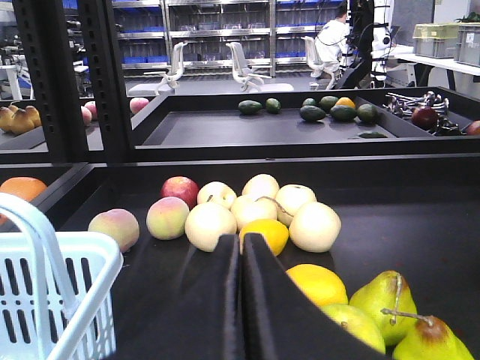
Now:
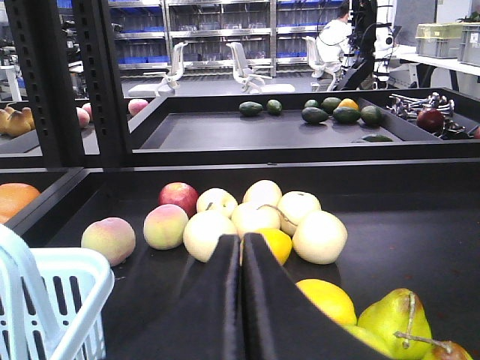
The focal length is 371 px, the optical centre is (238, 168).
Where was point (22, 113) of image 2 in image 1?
[26, 111]
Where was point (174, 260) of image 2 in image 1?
[176, 249]
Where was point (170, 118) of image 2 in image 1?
[171, 117]
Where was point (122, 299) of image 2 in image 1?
[127, 285]
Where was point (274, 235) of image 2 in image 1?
[272, 225]
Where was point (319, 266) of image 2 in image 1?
[313, 254]
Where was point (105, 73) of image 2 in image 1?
[109, 71]
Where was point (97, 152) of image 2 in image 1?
[101, 148]
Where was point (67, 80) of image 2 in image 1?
[72, 79]
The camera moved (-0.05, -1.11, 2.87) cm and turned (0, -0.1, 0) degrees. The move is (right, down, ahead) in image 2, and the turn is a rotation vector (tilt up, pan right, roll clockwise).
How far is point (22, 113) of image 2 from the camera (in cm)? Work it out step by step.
Same point in image 1: (26, 111)
Lens distortion: small
Corrected for the turn = (26, 111) rotated by (0, 0.1, 0) degrees = (27, 111)
Parallax in x = 27 - 22 = 5 px, too small to triangulate
Depth by eye ≈ 131.1 cm
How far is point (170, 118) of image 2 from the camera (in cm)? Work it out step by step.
Same point in image 1: (171, 117)
Lens distortion: small
Corrected for the turn = (171, 117) rotated by (0, 0.1, 0) degrees = (172, 117)
Parallax in x = 172 - 170 = 2 px, too small to triangulate
Depth by eye ≈ 146.7 cm
